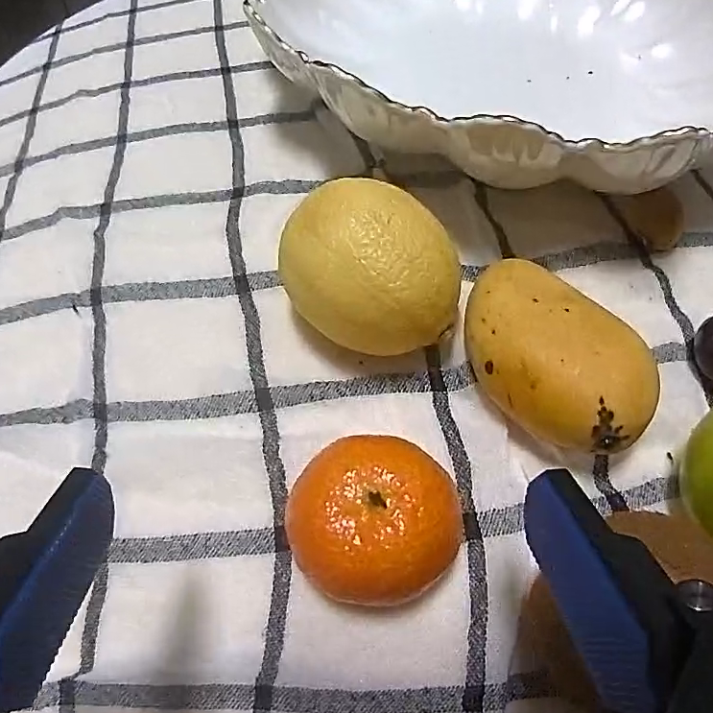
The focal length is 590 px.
- Check whether the width of the lemon seen at 369,268 is under 0.032 m.
- No.
- What's the depth to the lemon seen at 369,268 in m? A rough figure will do.
- 0.17 m.
- Which one is farther, camera-wise: the smaller tangerine seen at 374,514 or the white scalloped bowl seen at 524,38?
- The white scalloped bowl.
- How much distance separates the camera from the mango seen at 556,359 in m? A rough figure will do.
- 0.16 m.
